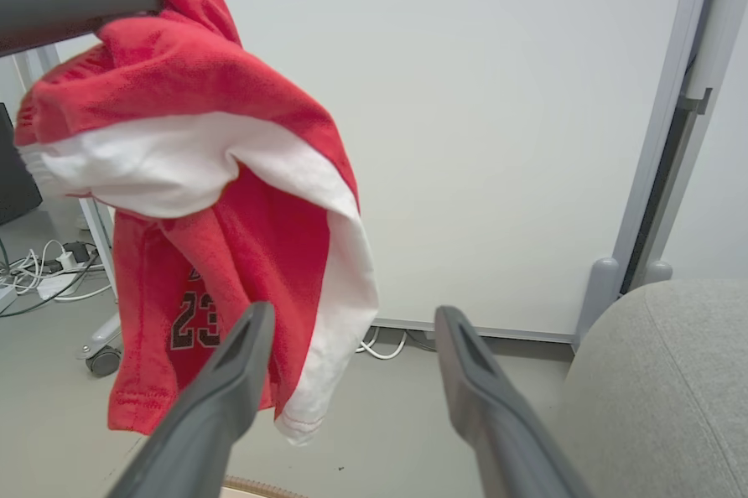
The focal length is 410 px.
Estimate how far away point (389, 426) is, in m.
0.689
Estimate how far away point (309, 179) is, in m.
0.136
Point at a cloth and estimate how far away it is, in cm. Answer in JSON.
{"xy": [172, 132], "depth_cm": 11.9}
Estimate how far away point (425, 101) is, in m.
0.601
